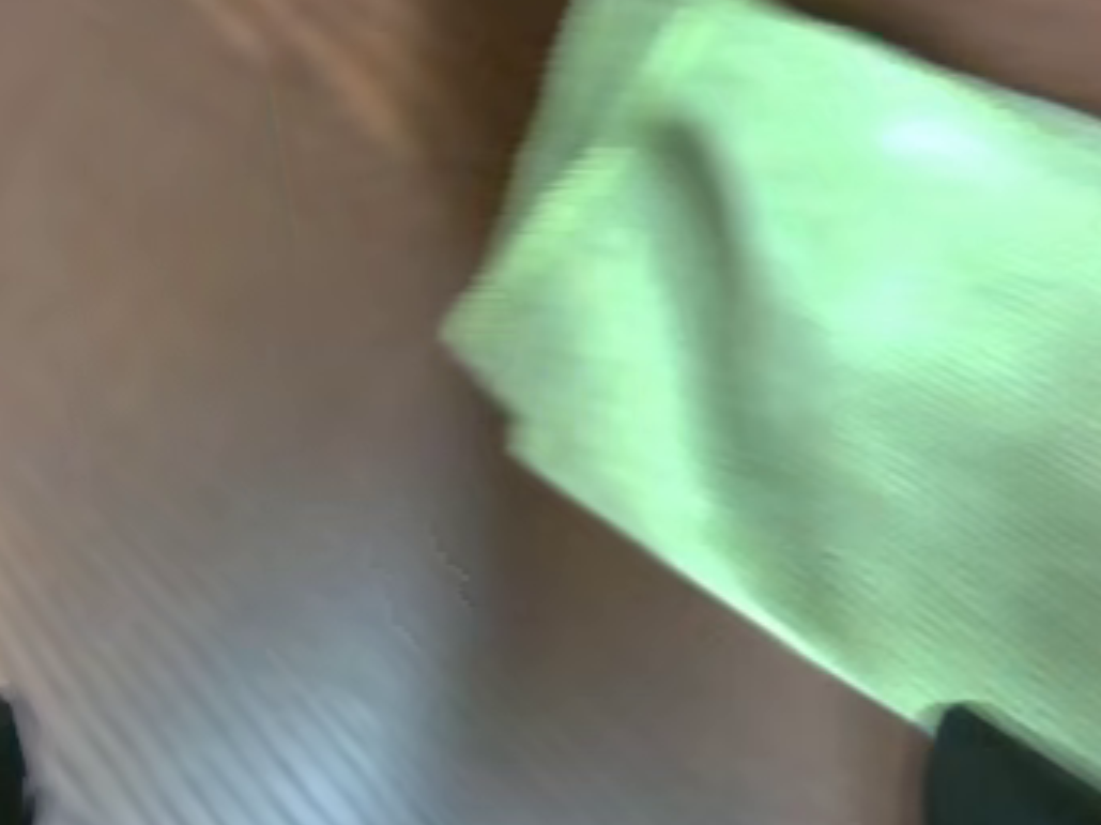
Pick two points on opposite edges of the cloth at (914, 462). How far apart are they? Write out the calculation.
Physical size ≈ 11.2 cm
Opposite edges: (833, 669), (1055, 107)
Apparent size = sqrt((1055 - 833)^2 + (669 - 107)^2) = 604 px
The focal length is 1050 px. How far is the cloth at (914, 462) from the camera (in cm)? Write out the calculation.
Distance = focal length * physical size / apparent size = 1050 * 11.2 / 604 = 19.5 cm
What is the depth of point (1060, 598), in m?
0.19
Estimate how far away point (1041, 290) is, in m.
0.18
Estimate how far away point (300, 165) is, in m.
0.29
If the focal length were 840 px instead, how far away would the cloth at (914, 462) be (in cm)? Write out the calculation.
Distance = focal length * physical size / apparent size = 840 * 11.2 / 604 = 15.6 cm
